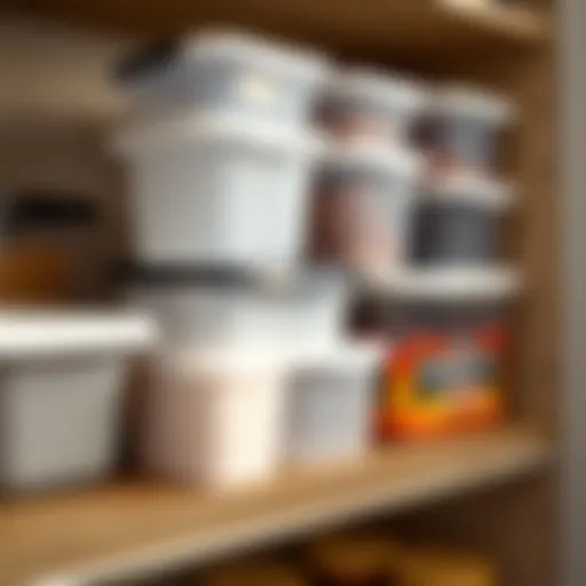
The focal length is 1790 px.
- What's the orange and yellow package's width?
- About 0.5 feet.
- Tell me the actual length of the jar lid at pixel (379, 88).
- About 0.3 feet.
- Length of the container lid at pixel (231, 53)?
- About 0.6 feet.
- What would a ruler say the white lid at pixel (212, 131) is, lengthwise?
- About 0.6 feet.
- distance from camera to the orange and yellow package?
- About 6.4 feet.
